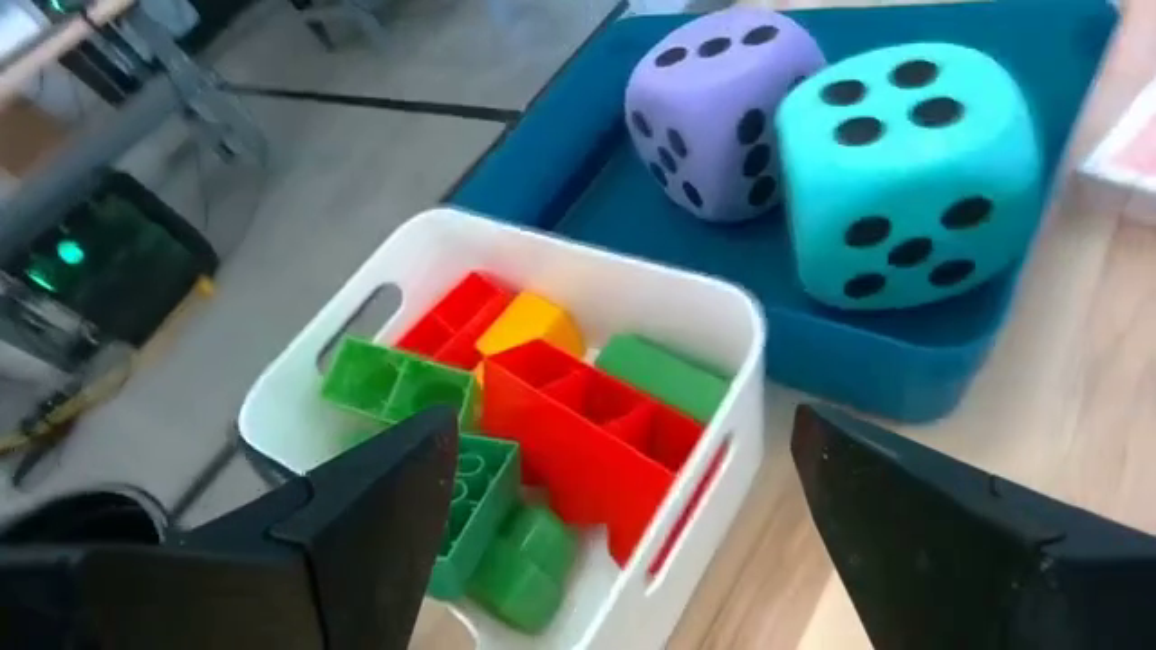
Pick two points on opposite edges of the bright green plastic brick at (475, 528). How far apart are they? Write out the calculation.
Real span ≈ 5.5 cm
Opposite edges: (460, 596), (495, 439)
Span in pixels = √((495 - 460)² + (596 - 439)²) = 161 px
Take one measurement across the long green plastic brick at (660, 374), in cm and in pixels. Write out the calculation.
Real span ≈ 1.9 cm
Opposite edges: (651, 394), (672, 352)
Span in pixels = √((672 - 651)² + (394 - 352)²) = 47 px
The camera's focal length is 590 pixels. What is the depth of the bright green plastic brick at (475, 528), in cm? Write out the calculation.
Depth = focal length × real span / span in pixels = 590 × 5.5 / 161 = 20.2 cm
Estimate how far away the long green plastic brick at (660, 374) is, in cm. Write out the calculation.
Depth = focal length × real span / span in pixels = 590 × 1.9 / 47 = 23.9 cm
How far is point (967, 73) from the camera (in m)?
0.209
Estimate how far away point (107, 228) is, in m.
2.164
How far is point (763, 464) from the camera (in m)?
0.241
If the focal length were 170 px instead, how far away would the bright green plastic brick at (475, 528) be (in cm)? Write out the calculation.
Depth = focal length × real span / span in pixels = 170 × 5.5 / 161 = 5.8 cm
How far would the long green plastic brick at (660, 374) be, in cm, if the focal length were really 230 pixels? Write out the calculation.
Depth = focal length × real span / span in pixels = 230 × 1.9 / 47 = 9.3 cm
